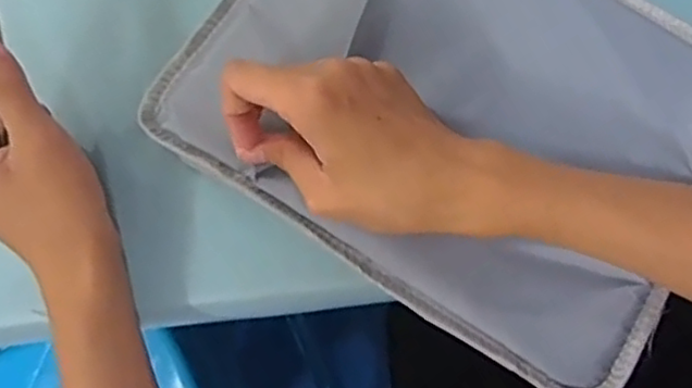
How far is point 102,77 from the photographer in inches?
18.68

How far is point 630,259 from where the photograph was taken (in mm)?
351

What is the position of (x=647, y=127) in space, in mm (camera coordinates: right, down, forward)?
(179, -39, 391)

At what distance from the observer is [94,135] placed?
0.464 m

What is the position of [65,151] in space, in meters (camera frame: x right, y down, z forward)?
(-0.149, -0.025, 0.405)

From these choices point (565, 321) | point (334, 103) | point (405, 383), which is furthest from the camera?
point (405, 383)

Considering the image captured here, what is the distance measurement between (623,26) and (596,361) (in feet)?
0.642

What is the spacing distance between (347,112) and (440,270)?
0.373 ft

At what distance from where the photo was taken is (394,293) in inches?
15.52

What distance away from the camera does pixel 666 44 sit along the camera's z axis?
389mm

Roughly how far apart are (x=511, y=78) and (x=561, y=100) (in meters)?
0.033

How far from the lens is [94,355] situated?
1.335ft

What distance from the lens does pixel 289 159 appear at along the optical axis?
37.9 cm

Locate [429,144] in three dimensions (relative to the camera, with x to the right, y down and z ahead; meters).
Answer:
(0.043, -0.025, 0.345)

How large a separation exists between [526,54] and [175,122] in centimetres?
20.8

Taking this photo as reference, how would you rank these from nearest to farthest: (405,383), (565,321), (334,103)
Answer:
(334,103)
(565,321)
(405,383)

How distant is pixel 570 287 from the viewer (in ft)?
1.273

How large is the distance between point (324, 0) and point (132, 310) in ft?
0.702

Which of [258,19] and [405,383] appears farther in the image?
[405,383]

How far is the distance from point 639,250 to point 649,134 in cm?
8.3

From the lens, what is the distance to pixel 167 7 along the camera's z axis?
48.3 cm

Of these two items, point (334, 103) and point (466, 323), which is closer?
point (334, 103)
